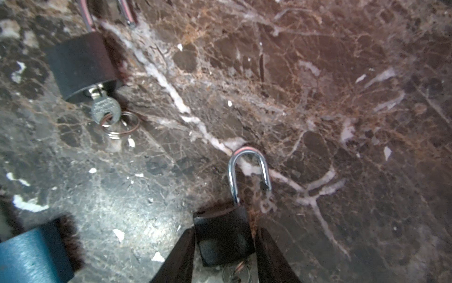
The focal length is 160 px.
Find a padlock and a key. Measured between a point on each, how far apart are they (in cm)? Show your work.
Padlock: pixel (222, 224), depth: about 9.0 cm
Key: pixel (106, 105), depth: about 9.4 cm
Gap in the image plane: about 9.4 cm
Depth gap = 9.4 - 9.0 = 0.4 cm
Distance = sqrt(gap in the image plane^2 + depth gap^2) = sqrt(9.4^2 + 0.4^2) = 9.4 cm
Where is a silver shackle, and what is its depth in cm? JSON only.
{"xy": [247, 149], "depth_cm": 10.1}
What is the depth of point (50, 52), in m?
0.09
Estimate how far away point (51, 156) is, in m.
0.10
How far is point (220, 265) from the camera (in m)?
0.09
